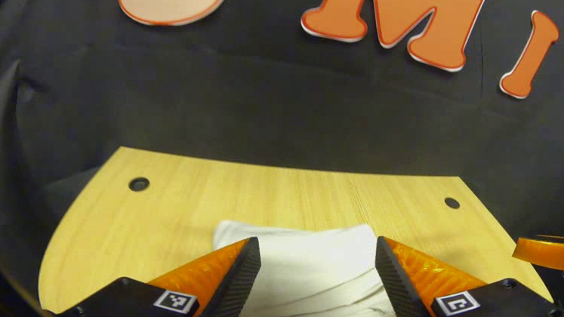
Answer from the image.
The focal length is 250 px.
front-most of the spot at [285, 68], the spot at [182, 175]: the spot at [285, 68]
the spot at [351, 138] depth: 0.545 m
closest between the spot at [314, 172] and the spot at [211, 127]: the spot at [211, 127]
